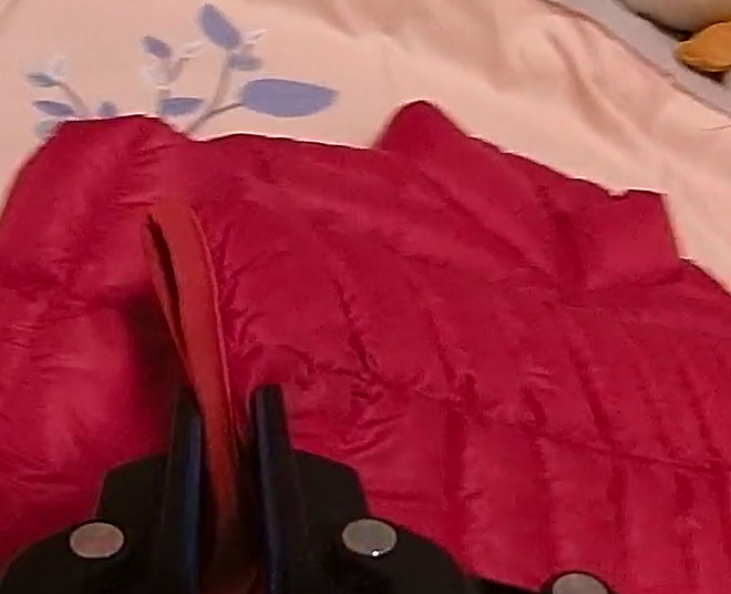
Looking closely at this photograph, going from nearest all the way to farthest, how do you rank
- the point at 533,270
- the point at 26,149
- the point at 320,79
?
the point at 26,149
the point at 533,270
the point at 320,79

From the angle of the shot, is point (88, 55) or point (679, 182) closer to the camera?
point (88, 55)

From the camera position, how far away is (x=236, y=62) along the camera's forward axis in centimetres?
37.7

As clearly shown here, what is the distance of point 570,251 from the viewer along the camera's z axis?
34.2 cm

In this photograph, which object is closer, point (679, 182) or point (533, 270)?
point (533, 270)

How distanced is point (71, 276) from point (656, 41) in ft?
2.020

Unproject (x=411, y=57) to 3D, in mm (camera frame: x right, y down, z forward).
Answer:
(36, -166, 455)

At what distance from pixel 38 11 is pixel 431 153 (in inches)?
9.46

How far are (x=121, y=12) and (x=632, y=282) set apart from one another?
336 mm

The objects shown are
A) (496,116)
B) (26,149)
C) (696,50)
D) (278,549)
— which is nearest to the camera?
(278,549)

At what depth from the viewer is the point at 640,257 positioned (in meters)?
0.358

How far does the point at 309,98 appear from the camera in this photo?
1.249 feet

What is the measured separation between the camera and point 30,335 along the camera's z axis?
0.547 ft

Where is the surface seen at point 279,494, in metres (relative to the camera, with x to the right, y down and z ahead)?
(-0.011, 0.026, 0.086)

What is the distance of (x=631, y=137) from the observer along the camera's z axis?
501 mm

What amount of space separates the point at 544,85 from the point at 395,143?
21.1 centimetres

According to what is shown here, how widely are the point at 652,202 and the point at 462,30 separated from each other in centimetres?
18.4

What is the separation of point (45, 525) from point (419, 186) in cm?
21.9

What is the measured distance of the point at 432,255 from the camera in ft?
0.937

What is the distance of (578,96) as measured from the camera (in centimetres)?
48.8

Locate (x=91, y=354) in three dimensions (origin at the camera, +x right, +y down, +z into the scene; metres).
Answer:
(-0.072, 0.016, 0.170)

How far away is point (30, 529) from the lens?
14.5 centimetres

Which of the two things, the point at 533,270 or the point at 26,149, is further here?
the point at 533,270
